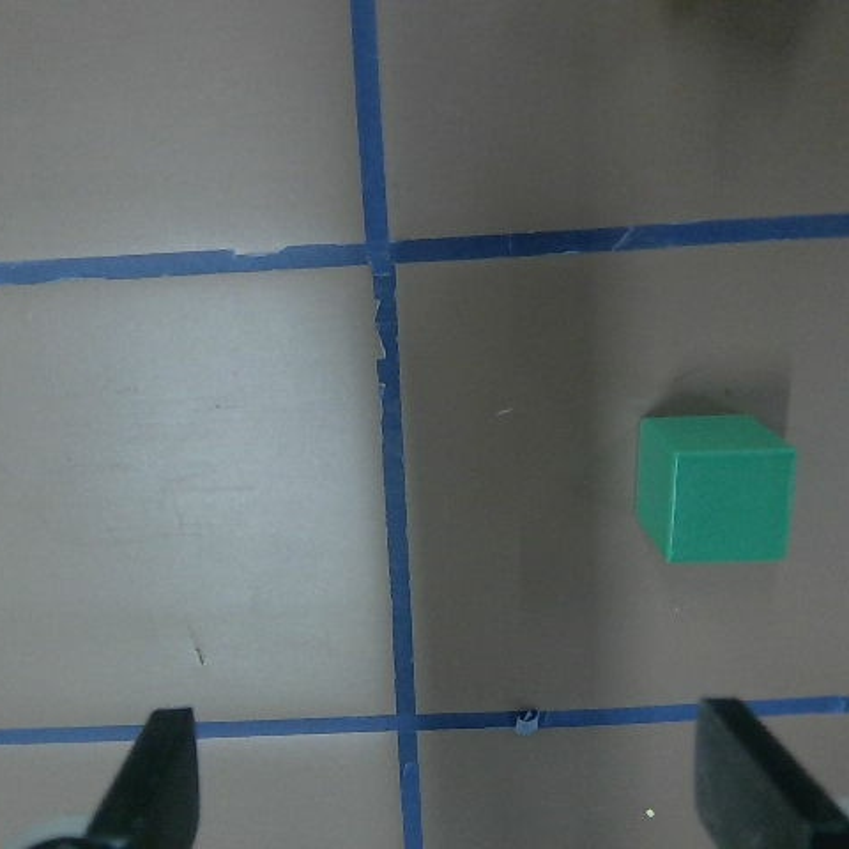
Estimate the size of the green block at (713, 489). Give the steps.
Physical size ≈ 6.4 cm
Endpoints: (637, 489), (793, 489)
Size in the image = 793 - 637 = 156 px
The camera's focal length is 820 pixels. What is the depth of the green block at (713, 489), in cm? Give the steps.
Distance = focal length × physical size / size in the image = 820 × 6.4 / 156 = 33.6 cm
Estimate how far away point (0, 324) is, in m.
0.365
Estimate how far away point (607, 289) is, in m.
0.356
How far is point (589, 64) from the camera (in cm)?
32.9
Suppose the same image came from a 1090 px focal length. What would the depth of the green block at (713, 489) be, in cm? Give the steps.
Distance = focal length × physical size / size in the image = 1090 × 6.4 / 156 = 44.7 cm
